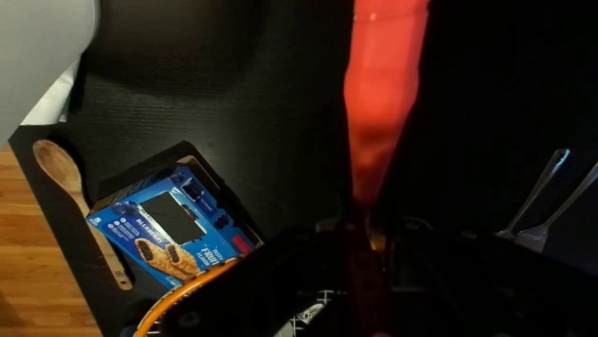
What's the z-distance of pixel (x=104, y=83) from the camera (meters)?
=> 0.41
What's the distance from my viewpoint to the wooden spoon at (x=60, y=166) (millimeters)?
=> 456
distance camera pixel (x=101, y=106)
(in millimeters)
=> 423
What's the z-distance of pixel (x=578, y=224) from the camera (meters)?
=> 0.56
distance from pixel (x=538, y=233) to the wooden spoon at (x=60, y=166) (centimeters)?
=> 73
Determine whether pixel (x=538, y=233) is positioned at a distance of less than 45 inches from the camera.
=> Yes.
